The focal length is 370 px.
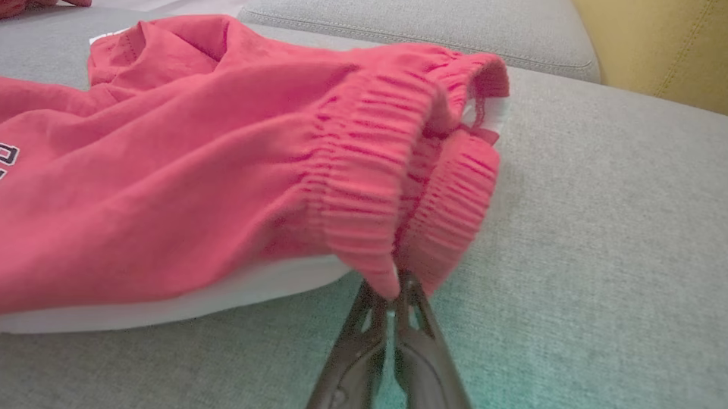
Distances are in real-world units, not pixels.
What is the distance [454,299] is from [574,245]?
6.3 cm

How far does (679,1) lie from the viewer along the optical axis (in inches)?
16.49

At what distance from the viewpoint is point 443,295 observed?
5.23 inches

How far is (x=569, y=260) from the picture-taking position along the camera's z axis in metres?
0.146

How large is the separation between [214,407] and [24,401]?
2.31 inches

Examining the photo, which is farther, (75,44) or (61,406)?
(75,44)

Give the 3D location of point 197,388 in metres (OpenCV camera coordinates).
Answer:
(-0.051, 0.056, 0.110)

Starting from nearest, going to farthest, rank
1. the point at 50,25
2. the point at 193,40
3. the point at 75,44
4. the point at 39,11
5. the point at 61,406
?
the point at 61,406
the point at 193,40
the point at 75,44
the point at 50,25
the point at 39,11

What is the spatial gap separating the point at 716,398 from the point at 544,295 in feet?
0.206

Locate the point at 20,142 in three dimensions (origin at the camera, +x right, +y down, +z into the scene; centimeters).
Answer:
(-13.6, -2.5, 15.5)

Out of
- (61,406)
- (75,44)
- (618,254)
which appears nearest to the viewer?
(61,406)

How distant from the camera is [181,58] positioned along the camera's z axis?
226 millimetres

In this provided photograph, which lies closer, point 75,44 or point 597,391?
point 597,391

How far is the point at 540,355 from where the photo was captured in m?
0.116

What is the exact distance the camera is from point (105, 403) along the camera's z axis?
107 millimetres

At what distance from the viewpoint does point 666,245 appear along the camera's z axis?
6.12 inches

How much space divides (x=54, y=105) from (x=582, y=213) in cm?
26.1

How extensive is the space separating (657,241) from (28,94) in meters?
0.307

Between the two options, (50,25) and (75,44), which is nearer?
(75,44)

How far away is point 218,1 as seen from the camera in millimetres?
1913

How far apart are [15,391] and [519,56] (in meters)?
0.568

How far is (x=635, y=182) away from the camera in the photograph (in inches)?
7.49

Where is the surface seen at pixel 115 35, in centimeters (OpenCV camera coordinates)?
(-16.9, -11.4, 27.4)
